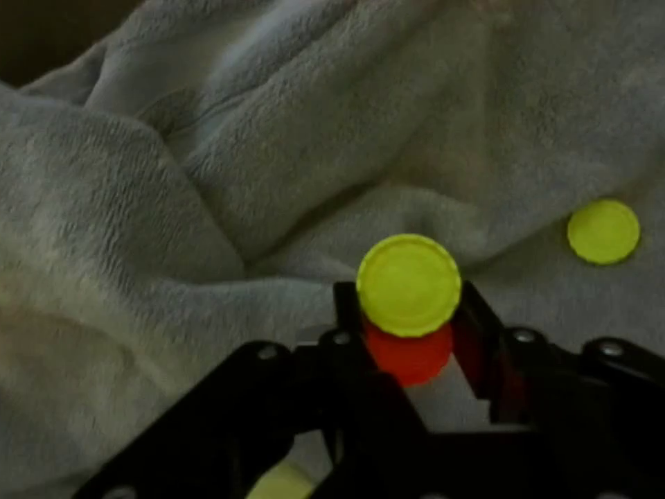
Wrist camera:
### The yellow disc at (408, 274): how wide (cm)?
3

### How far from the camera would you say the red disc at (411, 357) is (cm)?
16

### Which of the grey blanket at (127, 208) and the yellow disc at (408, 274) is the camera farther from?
grey blanket

